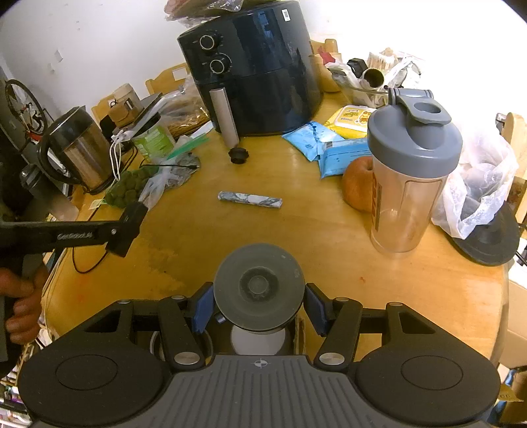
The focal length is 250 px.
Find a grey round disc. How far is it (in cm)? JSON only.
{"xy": [259, 282], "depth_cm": 13.0}
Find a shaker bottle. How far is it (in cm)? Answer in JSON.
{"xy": [414, 140], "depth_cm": 15.0}
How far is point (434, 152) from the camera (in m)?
0.145
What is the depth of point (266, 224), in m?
0.373
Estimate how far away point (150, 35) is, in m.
0.708
